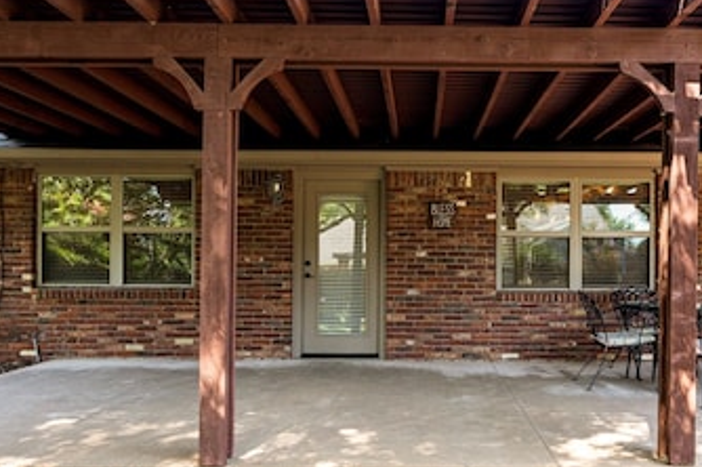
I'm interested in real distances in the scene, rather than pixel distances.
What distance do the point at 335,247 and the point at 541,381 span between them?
289 cm

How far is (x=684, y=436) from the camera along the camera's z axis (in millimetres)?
3114

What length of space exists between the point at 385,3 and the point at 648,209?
15.3ft

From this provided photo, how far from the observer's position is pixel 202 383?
3.55 metres

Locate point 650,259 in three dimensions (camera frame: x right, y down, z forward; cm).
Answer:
(354, 31, 659)

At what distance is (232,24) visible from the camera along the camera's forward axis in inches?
147

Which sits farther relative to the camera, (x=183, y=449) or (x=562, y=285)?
(x=562, y=285)

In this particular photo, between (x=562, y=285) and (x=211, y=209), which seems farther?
(x=562, y=285)

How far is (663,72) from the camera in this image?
352 cm

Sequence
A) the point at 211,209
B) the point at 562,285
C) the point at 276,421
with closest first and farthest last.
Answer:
1. the point at 211,209
2. the point at 276,421
3. the point at 562,285

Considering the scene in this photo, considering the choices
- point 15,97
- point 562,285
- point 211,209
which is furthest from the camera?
point 562,285

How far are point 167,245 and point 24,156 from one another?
1801mm

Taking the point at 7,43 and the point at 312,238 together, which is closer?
the point at 7,43

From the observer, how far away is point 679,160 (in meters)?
3.34

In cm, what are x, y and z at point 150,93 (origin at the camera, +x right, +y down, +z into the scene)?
(-162, -114, 530)

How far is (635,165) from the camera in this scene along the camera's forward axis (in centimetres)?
650

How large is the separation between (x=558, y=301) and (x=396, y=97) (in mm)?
3117

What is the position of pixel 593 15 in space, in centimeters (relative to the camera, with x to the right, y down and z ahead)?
(143, -126, 339)

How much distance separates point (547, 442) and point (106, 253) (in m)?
5.74

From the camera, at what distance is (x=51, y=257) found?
750cm

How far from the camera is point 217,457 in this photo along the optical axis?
136 inches

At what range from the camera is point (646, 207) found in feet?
21.8

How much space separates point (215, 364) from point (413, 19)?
2.37 meters
